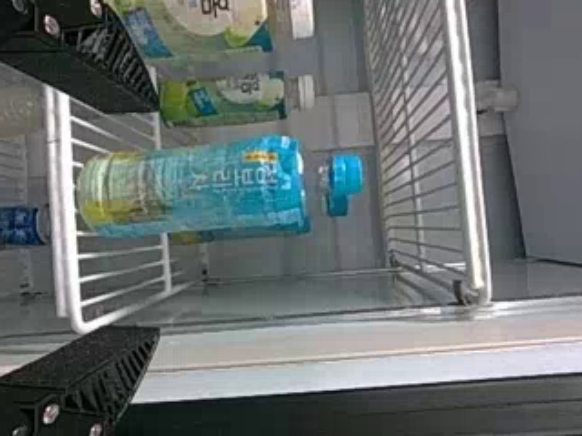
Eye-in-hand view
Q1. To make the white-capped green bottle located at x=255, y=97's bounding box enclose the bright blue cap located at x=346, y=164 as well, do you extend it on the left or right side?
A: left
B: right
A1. B

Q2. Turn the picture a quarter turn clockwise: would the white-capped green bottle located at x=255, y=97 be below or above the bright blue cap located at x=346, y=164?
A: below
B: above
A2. B

